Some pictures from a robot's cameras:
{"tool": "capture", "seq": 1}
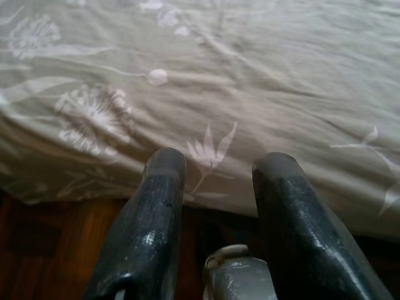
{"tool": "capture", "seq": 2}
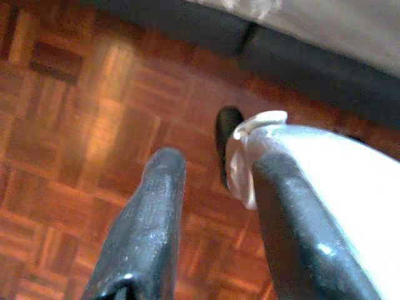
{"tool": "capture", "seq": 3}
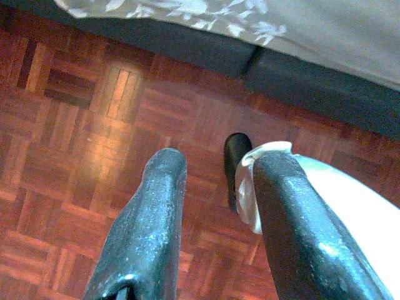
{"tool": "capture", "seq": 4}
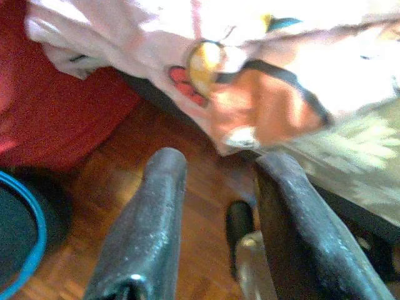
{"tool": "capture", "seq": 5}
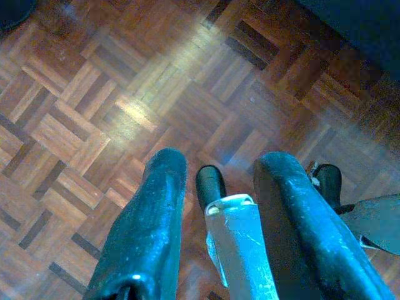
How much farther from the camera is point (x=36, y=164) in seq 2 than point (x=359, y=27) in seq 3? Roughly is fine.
43 centimetres.
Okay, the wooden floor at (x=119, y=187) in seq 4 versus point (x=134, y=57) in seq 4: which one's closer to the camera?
Point (x=134, y=57) in seq 4.
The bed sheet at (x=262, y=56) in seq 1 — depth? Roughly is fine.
Approximately 27 centimetres.
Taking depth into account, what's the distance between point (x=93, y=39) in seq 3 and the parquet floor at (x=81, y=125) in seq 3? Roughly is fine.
Approximately 23 centimetres.
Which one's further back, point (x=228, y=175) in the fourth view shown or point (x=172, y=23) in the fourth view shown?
Point (x=228, y=175) in the fourth view shown.
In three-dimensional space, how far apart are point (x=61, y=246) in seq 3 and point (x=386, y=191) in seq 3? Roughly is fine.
Approximately 91 centimetres.
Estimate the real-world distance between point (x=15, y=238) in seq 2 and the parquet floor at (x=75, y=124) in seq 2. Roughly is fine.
Approximately 39 centimetres.
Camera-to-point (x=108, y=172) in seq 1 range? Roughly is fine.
Approximately 27 centimetres.
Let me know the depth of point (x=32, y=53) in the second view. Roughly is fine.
Approximately 65 centimetres.
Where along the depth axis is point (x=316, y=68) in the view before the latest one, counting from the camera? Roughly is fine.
Approximately 20 centimetres.
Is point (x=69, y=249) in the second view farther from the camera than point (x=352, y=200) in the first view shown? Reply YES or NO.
YES.
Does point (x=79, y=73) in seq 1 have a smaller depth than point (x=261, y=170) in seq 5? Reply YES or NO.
NO.
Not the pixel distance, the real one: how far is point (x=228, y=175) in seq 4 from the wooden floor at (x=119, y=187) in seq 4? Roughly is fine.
Approximately 30 centimetres.
